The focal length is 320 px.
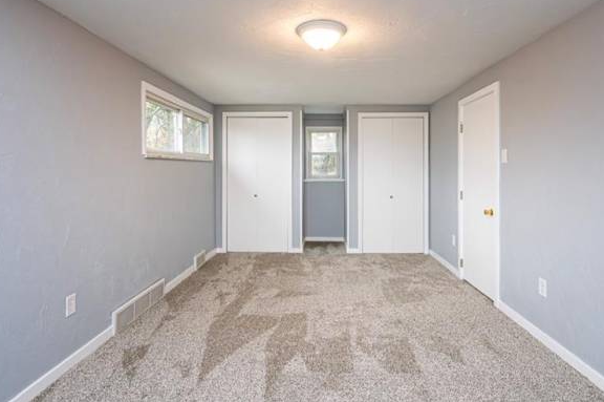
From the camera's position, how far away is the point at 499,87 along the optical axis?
2.64 m

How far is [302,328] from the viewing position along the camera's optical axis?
262cm

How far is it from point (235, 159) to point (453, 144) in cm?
302

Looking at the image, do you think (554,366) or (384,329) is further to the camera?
(384,329)

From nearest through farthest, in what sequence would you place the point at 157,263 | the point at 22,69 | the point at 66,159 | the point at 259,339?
the point at 22,69
the point at 66,159
the point at 259,339
the point at 157,263

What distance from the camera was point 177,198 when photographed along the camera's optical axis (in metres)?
3.63

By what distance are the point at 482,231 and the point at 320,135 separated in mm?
3236

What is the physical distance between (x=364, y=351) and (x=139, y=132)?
2553 mm

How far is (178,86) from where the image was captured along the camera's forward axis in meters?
3.58

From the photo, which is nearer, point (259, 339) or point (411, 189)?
point (259, 339)

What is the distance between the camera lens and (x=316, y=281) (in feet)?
12.0

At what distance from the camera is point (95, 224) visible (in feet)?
7.76

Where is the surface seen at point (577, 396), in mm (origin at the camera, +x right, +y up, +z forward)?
(1523, -1062, 1758)

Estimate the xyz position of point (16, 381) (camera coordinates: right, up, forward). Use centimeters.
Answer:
(-148, -92, 186)

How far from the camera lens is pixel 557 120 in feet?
6.59

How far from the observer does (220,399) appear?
6.12 feet

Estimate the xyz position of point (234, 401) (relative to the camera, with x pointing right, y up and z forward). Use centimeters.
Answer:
(-35, -106, 185)

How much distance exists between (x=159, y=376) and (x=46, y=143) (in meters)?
1.54

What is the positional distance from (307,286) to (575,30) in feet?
10.2

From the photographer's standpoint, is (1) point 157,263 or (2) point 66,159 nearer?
(2) point 66,159

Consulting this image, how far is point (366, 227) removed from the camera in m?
4.72

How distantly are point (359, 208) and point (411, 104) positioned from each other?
171 centimetres

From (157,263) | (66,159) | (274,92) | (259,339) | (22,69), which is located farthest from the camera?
(274,92)
